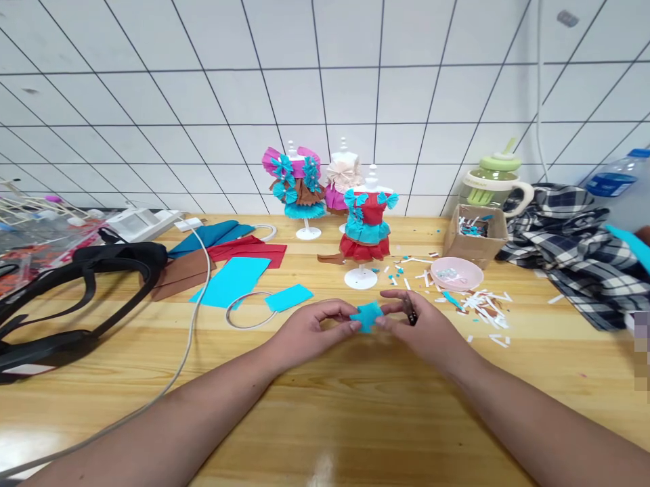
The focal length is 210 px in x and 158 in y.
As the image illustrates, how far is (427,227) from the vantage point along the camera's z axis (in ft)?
1.720

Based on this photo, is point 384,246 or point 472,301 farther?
point 472,301

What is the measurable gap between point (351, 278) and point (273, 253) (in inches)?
7.68

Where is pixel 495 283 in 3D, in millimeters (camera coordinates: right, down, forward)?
(320, 101, 354)

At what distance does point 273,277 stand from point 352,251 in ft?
0.670

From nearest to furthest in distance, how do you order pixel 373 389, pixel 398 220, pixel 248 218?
pixel 373 389 → pixel 398 220 → pixel 248 218

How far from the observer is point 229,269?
461mm

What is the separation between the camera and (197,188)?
2.068 ft

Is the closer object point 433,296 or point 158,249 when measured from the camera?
point 433,296

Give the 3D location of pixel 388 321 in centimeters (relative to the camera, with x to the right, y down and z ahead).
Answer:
(7.8, 12.7, 24.9)

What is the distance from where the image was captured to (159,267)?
0.445 metres

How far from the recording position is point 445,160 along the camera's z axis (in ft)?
1.453

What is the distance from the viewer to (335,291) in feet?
1.256

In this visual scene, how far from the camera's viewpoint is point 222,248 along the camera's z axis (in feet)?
1.670

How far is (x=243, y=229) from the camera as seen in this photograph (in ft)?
1.902

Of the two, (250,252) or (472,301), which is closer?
(472,301)

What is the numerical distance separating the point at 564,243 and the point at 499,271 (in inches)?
4.75

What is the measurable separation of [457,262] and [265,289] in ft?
1.200

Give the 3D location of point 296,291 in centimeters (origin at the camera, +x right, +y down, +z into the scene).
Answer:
(-4.8, 11.5, 38.8)

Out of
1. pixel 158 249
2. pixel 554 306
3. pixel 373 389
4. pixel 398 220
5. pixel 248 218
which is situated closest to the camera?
pixel 373 389

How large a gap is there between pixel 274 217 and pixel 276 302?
1.212 ft

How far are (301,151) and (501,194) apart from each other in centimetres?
43.1

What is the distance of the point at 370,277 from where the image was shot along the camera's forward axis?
39.3 centimetres
